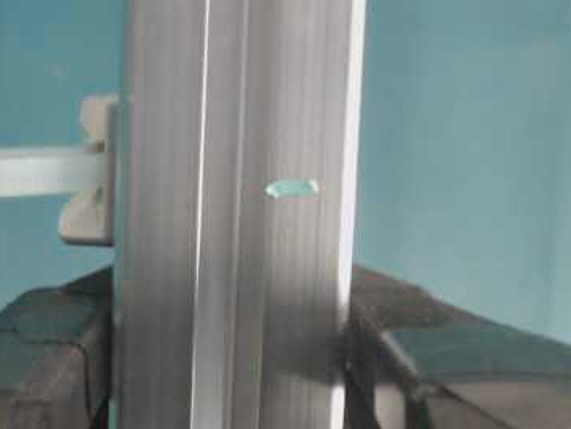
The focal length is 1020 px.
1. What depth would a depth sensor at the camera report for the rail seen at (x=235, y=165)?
Roughly 118 millimetres.
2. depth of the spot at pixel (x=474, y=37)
Roughly 487 millimetres.
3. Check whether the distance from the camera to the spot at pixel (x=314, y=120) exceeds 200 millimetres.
No.
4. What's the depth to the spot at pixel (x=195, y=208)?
Roughly 118 millimetres.
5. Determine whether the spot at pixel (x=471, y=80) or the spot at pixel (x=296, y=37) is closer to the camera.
The spot at pixel (x=296, y=37).
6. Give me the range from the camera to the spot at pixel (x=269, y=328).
Roughly 120 millimetres.
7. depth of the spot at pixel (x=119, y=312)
Roughly 118 millimetres.
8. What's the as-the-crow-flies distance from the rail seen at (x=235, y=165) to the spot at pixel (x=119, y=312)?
Roughly 22 millimetres.
